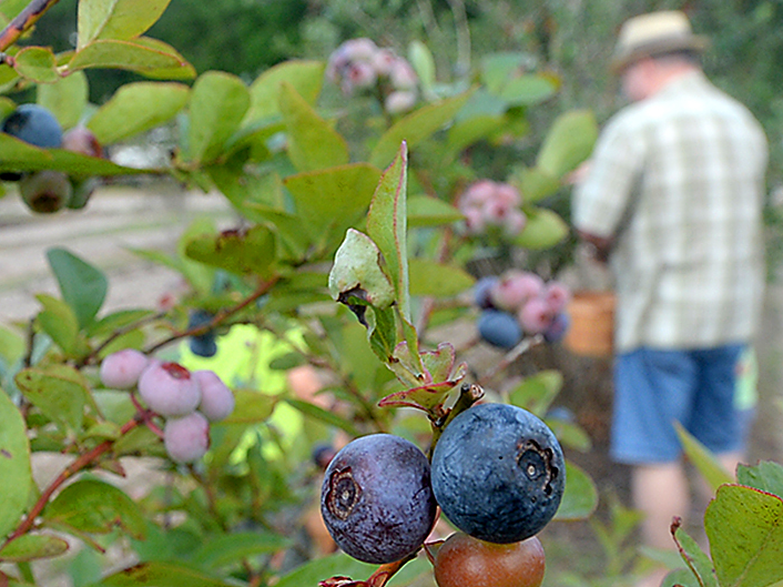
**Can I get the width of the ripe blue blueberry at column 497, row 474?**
1.6 cm.

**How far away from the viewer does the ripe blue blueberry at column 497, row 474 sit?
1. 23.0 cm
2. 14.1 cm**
2

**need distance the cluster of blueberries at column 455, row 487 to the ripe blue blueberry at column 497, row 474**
0.5 cm.

